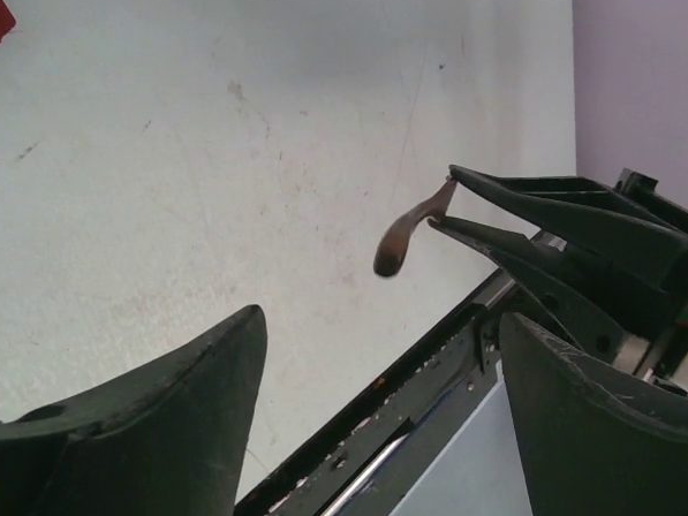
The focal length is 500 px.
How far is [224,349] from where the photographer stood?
114mm

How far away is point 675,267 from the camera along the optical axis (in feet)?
0.55

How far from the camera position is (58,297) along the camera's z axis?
25.9 centimetres

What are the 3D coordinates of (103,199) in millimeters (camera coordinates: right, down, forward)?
(-125, -30, 269)

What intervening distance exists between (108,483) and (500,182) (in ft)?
0.71

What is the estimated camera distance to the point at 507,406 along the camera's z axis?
67.0 cm

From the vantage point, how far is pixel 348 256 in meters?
0.41

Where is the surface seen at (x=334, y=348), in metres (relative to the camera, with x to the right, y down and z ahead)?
(-0.007, 0.075, 0.411)

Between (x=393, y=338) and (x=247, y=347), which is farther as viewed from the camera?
(x=393, y=338)

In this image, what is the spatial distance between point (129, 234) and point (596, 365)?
252 millimetres

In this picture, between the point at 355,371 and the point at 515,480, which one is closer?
the point at 355,371

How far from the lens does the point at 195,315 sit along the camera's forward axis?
316mm

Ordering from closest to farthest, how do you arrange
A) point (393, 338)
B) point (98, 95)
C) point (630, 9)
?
point (98, 95), point (393, 338), point (630, 9)

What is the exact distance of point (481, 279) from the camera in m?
0.58

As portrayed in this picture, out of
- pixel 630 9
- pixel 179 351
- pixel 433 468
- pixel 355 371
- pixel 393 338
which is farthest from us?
pixel 630 9

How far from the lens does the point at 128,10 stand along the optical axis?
0.873 ft

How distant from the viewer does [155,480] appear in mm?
82

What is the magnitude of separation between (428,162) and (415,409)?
0.825 ft

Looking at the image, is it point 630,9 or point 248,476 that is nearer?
point 248,476

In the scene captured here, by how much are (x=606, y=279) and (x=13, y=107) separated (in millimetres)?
279

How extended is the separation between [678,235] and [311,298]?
26.4 centimetres

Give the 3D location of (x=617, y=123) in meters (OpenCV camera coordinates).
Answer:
(0.433, -0.213, 0.750)

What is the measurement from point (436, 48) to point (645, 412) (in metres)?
0.45
